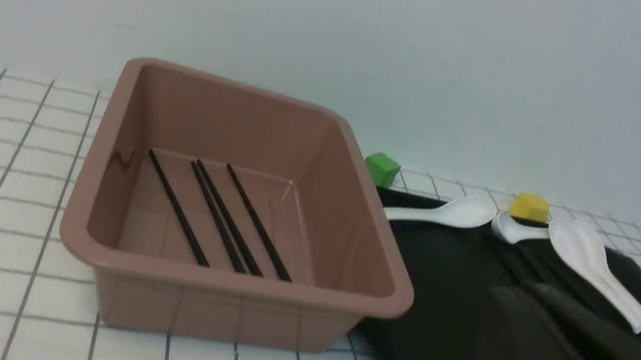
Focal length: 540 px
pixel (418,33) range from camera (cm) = 64
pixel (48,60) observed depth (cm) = 59
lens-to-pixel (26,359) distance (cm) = 32
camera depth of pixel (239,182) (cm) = 57
